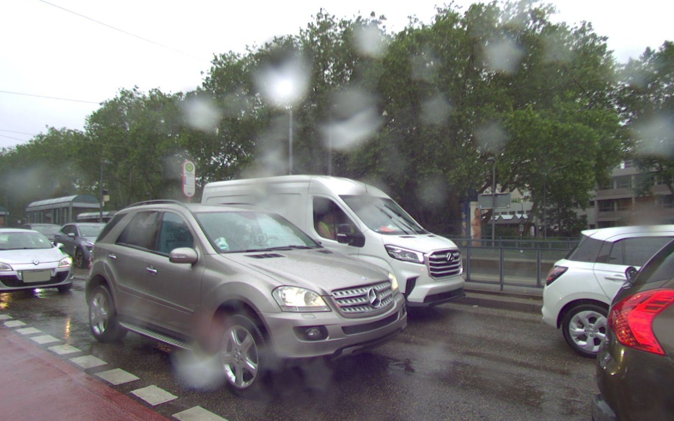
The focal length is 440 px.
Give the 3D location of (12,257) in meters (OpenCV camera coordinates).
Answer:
(-6.84, 0.96, 9.22)

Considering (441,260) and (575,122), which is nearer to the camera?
(441,260)

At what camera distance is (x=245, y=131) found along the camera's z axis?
49.5 meters

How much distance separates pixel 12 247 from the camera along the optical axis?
35.5 ft

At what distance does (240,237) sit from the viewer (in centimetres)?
570

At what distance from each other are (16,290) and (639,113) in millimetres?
52728

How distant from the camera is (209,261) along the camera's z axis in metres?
4.16

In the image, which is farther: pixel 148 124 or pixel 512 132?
pixel 148 124

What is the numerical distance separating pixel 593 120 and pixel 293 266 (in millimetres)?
32128

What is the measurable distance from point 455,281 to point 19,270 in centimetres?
862

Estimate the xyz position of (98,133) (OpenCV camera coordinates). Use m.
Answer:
(-36.72, -11.43, 67.72)

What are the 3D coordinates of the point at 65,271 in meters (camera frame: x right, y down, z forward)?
(-5.99, 1.31, 9.63)

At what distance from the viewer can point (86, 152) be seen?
60056mm

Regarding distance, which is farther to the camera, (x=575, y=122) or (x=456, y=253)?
(x=575, y=122)

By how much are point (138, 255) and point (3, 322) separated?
19.7 ft

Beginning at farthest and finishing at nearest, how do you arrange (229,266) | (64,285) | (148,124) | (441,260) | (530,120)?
(148,124)
(530,120)
(64,285)
(441,260)
(229,266)

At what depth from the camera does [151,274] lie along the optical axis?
15.5 ft

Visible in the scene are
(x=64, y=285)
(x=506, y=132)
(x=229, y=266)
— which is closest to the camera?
(x=229, y=266)

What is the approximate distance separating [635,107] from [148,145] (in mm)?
51972

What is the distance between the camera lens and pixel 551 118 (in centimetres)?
3111

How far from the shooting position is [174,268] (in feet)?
14.5

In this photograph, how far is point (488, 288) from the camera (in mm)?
8871

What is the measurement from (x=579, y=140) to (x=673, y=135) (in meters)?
18.7
